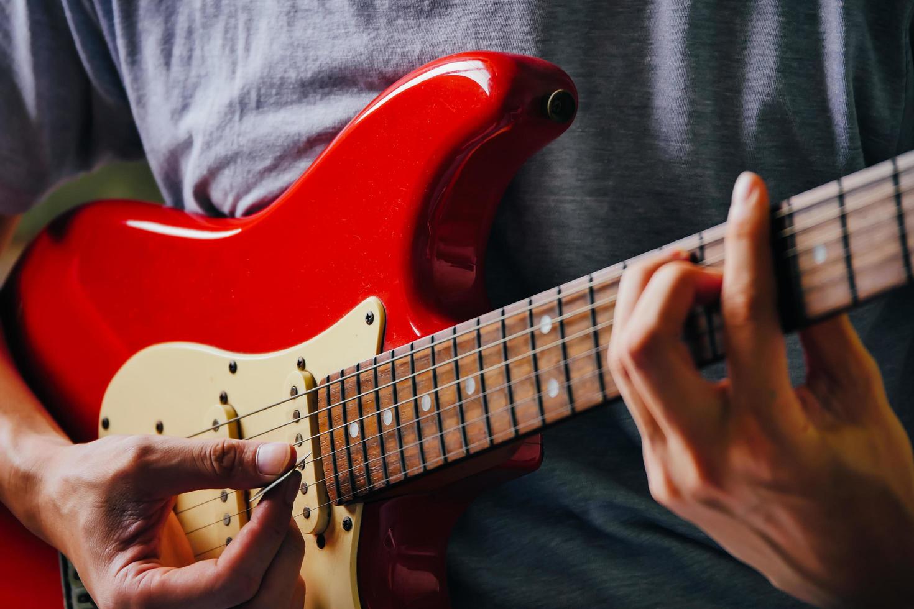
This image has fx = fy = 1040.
Input: Roughly how long would you say the fret at [820, 251] is?
Output: ~4.6cm.
